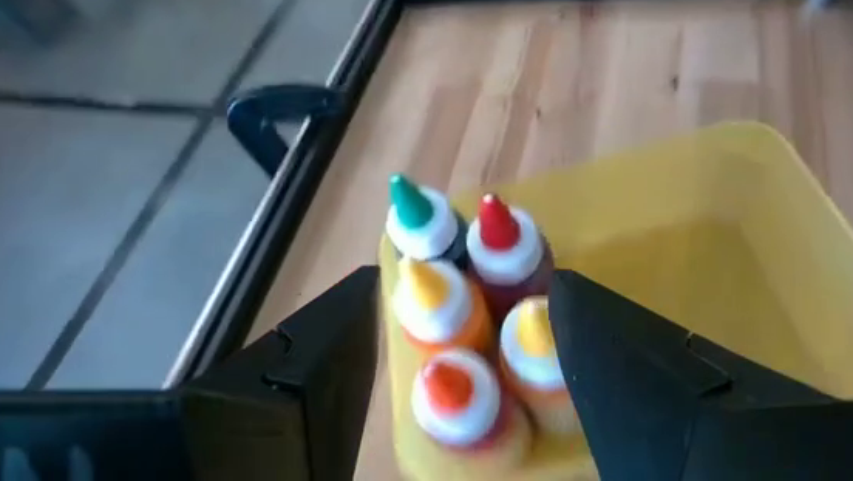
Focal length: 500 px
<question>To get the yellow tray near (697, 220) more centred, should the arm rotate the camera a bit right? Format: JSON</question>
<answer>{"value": "yes"}</answer>
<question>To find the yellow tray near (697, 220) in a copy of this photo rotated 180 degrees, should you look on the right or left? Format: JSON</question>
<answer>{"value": "left"}</answer>
